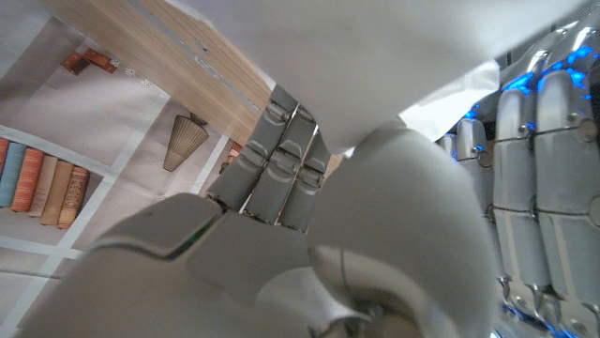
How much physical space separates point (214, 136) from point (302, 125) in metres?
0.492

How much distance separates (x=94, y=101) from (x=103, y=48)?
0.092 metres

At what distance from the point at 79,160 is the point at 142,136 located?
0.106 metres

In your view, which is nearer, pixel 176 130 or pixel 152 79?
pixel 152 79

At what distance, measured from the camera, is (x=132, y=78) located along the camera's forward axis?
1.380 ft

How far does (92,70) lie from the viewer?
0.386 m

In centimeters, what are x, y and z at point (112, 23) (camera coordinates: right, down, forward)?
(-25.5, -18.8, 27.7)

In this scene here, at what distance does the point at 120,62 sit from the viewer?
40.4cm

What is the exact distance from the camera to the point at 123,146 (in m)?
0.428

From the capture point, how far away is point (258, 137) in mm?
94

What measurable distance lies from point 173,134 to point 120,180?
13.5cm

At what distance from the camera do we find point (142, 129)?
1.451 ft

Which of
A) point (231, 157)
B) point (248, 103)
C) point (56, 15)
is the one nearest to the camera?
point (248, 103)

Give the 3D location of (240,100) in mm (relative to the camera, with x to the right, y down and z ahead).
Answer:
(-92, -102, 304)

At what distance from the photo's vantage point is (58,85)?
365 mm

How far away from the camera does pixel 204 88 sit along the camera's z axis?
32.6 cm
